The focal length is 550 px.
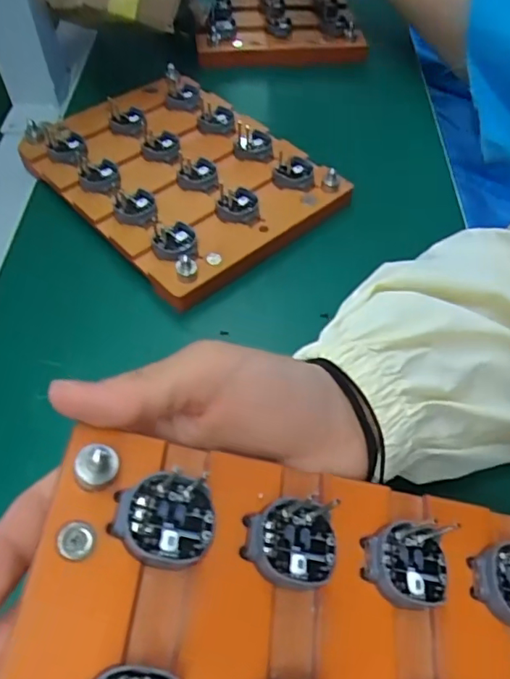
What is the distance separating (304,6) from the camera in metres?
0.528

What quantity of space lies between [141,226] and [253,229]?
0.069 meters

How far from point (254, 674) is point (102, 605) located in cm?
4.6

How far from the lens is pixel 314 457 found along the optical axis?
194mm

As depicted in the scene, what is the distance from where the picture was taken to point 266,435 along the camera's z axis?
188 mm

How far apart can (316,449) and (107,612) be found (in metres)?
0.085

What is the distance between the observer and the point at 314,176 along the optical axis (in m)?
0.372

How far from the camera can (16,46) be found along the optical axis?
396 millimetres

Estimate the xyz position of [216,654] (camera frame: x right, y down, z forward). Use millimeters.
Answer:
(-11, 87, 151)

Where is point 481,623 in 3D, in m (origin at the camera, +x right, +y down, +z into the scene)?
(0.076, 0.095, 0.182)

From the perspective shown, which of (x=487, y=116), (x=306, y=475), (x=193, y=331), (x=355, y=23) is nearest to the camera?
(x=306, y=475)

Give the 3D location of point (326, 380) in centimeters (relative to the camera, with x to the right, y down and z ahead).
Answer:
(2.7, 1.5, 20.3)

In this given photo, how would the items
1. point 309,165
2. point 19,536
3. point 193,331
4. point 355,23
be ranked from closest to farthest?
point 19,536 → point 193,331 → point 309,165 → point 355,23

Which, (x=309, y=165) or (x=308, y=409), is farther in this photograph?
(x=309, y=165)

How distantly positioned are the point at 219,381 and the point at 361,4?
1.415 feet

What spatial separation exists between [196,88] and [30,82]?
126 millimetres

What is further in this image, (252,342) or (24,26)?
(24,26)

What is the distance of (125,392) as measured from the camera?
17.0cm

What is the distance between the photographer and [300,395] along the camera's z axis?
188mm

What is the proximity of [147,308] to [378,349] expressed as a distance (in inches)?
6.14

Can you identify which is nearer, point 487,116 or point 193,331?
point 193,331

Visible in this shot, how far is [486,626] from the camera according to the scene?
182mm

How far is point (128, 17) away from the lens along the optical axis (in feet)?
1.241
